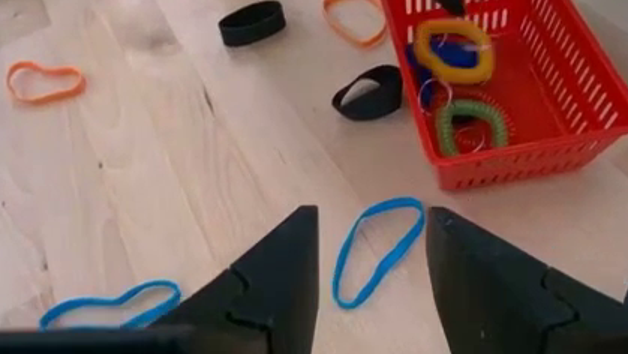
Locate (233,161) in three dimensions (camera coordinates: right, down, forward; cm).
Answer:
(-5.5, -1.1, 33.4)

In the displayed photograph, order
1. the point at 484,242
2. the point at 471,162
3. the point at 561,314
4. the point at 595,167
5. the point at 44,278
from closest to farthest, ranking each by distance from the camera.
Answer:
the point at 561,314 < the point at 484,242 < the point at 471,162 < the point at 595,167 < the point at 44,278

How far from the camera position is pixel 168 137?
35.4cm

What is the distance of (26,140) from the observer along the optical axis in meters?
0.376

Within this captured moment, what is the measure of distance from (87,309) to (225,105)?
16.1 centimetres

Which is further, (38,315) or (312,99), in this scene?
(312,99)

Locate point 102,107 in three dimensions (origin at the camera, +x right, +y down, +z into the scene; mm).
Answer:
(-164, -55, 381)

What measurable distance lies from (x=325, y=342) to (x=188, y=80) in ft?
0.747

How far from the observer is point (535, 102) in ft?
1.042

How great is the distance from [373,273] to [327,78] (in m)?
0.155

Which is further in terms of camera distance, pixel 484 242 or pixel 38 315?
pixel 38 315

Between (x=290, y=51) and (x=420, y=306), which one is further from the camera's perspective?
(x=290, y=51)

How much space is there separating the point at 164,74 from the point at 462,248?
35.1cm

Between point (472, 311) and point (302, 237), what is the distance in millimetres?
31

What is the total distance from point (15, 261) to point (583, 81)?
0.370m

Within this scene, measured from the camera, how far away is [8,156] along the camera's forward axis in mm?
369

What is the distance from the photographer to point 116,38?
42.4cm

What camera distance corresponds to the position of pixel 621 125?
0.249m

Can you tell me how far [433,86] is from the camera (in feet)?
1.032

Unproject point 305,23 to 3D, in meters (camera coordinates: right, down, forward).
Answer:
(-0.007, -0.127, 0.396)

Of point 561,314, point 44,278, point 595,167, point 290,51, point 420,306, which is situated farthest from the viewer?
point 290,51

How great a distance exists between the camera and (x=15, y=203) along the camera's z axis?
13.59 inches

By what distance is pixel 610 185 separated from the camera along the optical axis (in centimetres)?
28.2
